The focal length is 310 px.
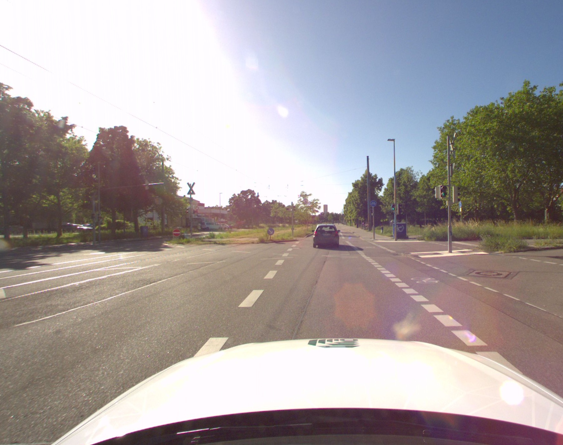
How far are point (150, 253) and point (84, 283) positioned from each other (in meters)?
9.02

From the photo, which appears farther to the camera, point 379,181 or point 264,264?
point 379,181

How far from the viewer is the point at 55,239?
1529 inches

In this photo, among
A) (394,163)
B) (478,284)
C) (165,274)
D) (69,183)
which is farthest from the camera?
(69,183)

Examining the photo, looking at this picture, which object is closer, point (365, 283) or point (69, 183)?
point (365, 283)

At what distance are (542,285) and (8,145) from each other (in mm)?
34383

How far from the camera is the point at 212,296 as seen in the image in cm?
685

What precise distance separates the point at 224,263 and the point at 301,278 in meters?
4.65

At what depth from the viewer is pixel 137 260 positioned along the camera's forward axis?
15069 mm

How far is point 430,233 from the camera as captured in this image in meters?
21.8

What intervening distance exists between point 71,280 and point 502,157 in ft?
113

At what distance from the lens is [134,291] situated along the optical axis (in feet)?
25.7

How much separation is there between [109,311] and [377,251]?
13.3 m

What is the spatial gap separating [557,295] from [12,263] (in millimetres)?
19977

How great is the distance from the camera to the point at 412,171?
53396 mm

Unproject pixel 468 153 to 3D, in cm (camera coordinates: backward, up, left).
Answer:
(-2948, 712, -1974)

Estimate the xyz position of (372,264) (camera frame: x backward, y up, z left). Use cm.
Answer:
(-1088, -154, -342)

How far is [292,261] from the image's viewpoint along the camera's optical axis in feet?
41.5

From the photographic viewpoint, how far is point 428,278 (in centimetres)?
776

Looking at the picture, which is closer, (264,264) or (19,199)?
(264,264)

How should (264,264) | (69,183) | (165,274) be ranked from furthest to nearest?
(69,183), (264,264), (165,274)

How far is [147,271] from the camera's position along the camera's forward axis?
36.8ft

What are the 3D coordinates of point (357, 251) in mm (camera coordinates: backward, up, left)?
(-16630, -1597, -4343)
